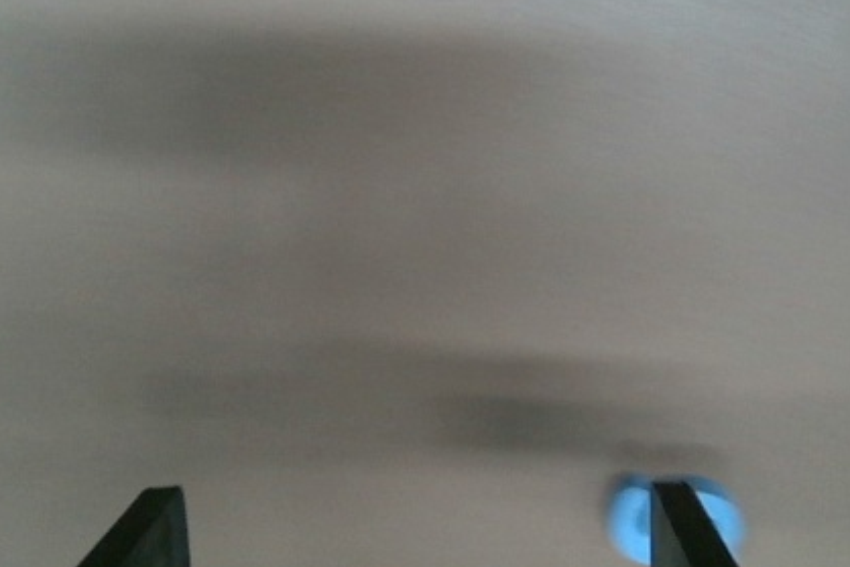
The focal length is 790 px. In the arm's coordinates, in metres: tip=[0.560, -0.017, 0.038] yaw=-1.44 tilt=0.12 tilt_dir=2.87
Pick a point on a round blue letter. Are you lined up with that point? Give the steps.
Round blue letter: pixel (631, 502)
Spot straight below the gripper: (437, 398)
Gap right in the picture: about 0.052 m
Gap up in the picture: about -0.030 m
Picture right, in the arm's axes = (cos(yaw), sin(yaw)) = (cos(-1.44), sin(-1.44)) = (0.130, -0.991)
Picture up, in the arm's axes = (-sin(yaw), cos(yaw)) = (0.991, 0.130)
Move = gap right * picture right + gap up * picture up = 0.052 * (0.130, -0.991) + (-0.030) * (0.991, 0.130) = (-0.023, -0.055) m
New position = tip + move = (0.560, -0.017) + (-0.023, -0.055) = (0.537, -0.072) m
Length of the move = sqrt((-0.023)^2 + (-0.055)^2) = 0.060 m
Lined up (within 0.02 m)? 0.060 >= 0.02, so no
